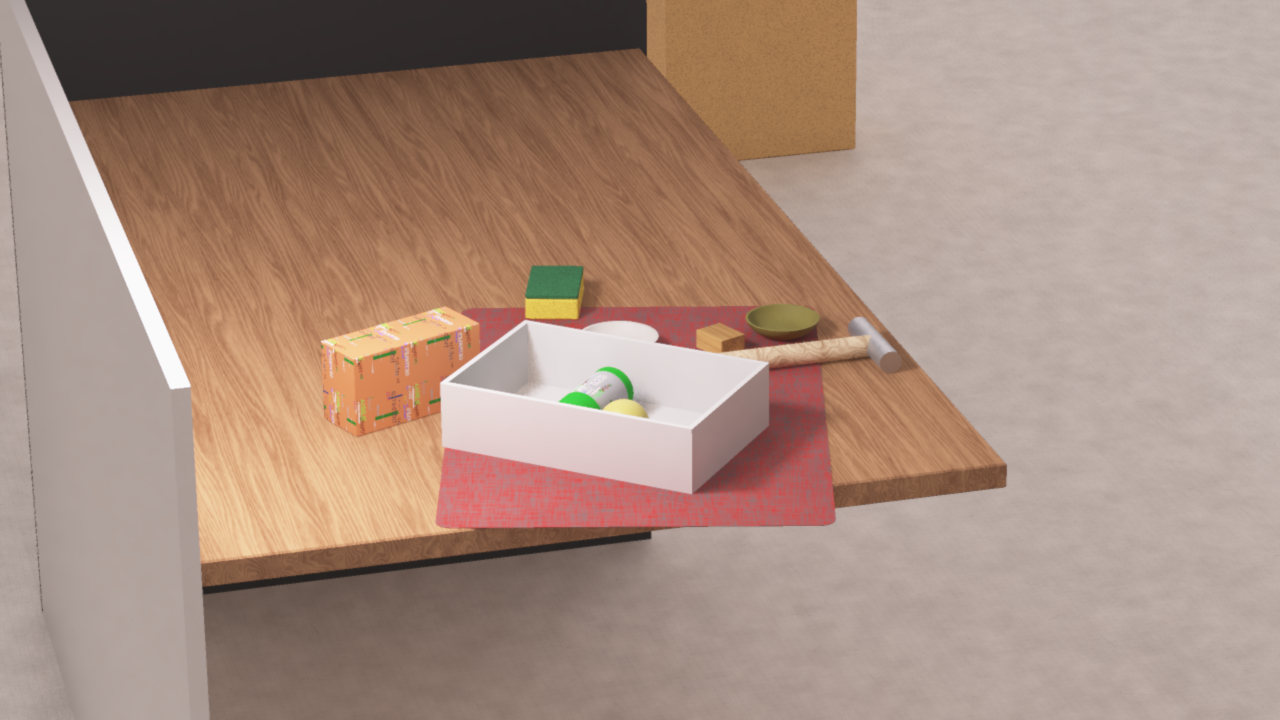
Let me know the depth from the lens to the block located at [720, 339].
Its depth is about 14.8 feet.
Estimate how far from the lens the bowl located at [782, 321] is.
About 15.1 feet.
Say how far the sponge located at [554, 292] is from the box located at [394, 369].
They're about 1.2 feet apart.
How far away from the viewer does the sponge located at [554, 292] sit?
Roughly 15.2 feet from the viewpoint.
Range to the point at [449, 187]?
Estimated at 16.6 feet.
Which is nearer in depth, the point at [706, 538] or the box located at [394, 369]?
That's the box located at [394, 369].
